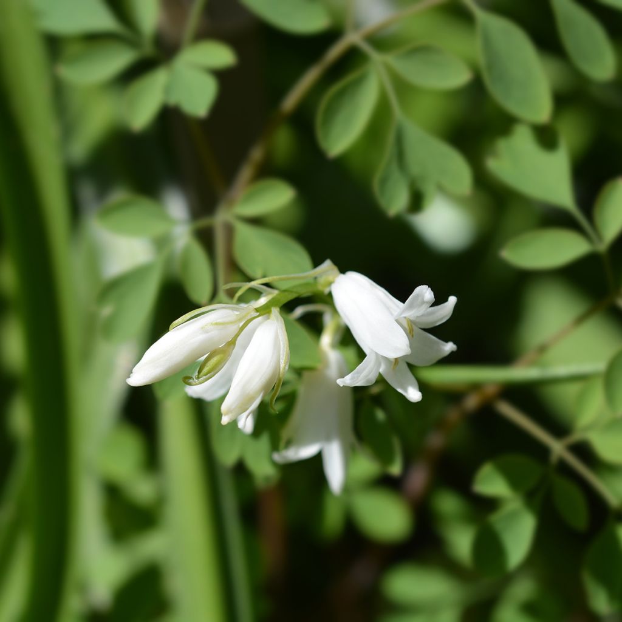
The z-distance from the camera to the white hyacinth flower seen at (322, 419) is 17.7 cm.
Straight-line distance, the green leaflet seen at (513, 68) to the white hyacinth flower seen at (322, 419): 6.6 cm.
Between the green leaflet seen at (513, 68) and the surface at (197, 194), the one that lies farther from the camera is the surface at (197, 194).
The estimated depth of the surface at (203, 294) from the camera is 18.5 cm.
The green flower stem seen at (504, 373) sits 19.4 cm from the camera.
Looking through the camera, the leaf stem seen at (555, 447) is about 19.4 cm away.
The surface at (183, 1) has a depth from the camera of 23.1 cm.
